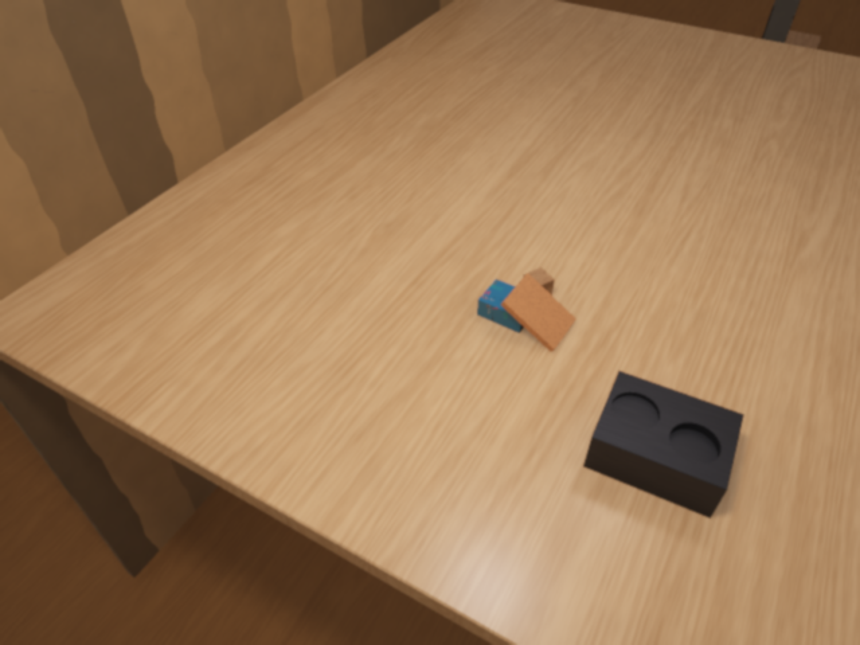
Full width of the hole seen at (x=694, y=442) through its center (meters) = 0.05
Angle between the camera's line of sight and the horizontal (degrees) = 45
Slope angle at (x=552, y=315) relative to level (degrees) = 30
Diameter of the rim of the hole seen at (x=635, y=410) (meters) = 0.05
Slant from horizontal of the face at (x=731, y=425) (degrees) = 0
